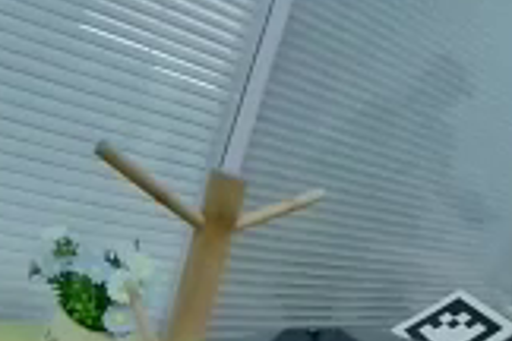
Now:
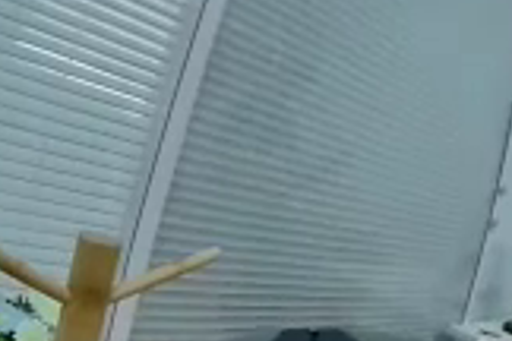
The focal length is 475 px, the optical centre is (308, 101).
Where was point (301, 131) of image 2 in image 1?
[363, 113]
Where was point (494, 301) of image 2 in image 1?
out of view
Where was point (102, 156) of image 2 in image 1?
[174, 135]
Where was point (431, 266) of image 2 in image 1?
[485, 251]
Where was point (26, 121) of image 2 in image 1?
[103, 101]
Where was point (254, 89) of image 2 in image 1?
[318, 72]
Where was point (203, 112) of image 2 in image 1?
[270, 93]
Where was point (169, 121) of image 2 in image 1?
[237, 102]
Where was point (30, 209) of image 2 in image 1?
[105, 186]
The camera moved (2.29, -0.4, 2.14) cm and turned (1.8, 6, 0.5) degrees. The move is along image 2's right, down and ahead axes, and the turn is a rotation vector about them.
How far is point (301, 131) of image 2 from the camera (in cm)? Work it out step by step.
In image 1: (363, 113)
Lens distortion: small
Corrected for the turn = (363, 113) rotated by (-1.8, -6, -0.5) degrees = (313, 128)
Shift in x = 313 - 301 = 12 px
Pixels from centre = 313 - 308 = 5 px
Depth = (focal length * move right - pixels from centre * move ahead) / shift = (475 * 2.29 - 5 * 2.14) / 12 = (1087.75 - 10.7) / 12 = 1077.05 / 12 = 89.8 cm
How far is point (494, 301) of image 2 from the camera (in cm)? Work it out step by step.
In image 1: out of view, so can't triangulate
Depth ~ 146.4 cm
